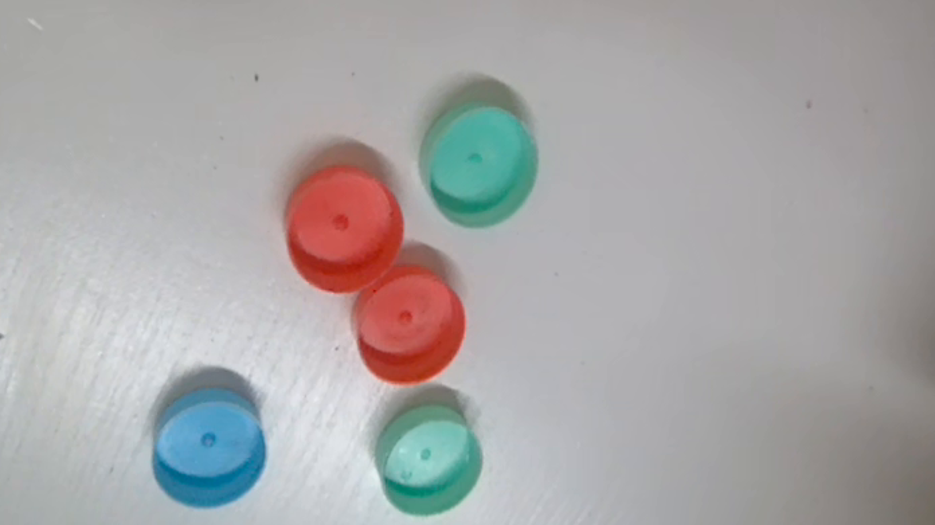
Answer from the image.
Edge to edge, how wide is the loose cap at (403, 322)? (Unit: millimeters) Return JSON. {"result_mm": 27}
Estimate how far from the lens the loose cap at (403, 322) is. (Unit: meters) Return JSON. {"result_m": 0.213}
